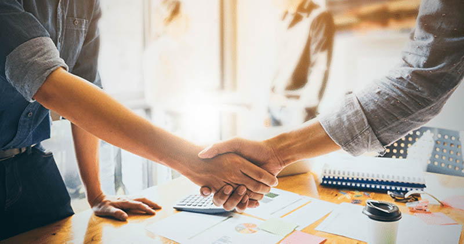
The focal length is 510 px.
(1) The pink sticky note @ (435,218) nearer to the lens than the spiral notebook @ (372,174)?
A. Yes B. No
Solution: A. Yes
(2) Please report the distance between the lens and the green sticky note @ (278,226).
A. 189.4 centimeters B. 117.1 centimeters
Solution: B. 117.1 centimeters
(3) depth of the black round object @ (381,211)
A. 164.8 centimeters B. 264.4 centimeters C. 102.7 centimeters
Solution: C. 102.7 centimeters
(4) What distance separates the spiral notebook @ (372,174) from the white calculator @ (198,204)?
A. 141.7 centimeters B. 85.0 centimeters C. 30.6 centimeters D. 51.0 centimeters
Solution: D. 51.0 centimeters
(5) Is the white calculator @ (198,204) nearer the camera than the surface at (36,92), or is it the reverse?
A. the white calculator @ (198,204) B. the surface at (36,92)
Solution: B. the surface at (36,92)
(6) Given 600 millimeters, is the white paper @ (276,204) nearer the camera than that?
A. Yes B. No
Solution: B. No
